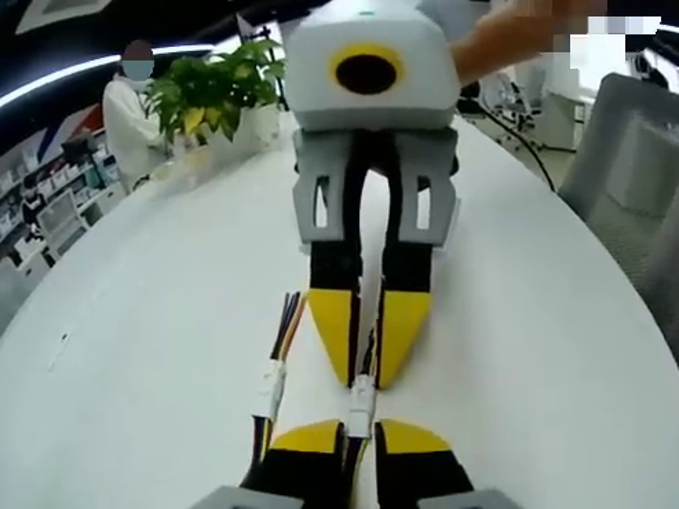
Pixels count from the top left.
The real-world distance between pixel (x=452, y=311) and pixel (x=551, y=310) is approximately 0.066m.
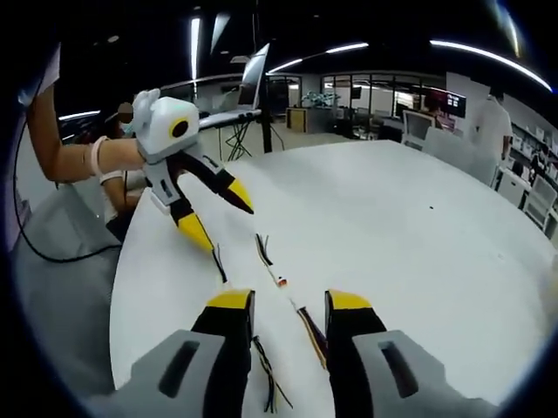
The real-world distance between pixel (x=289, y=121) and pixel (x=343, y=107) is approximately 1.649m.
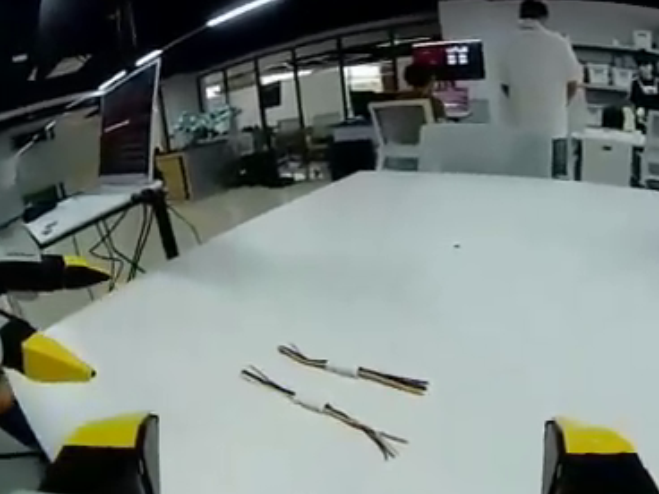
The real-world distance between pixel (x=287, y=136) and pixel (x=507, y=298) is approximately 5.207m.
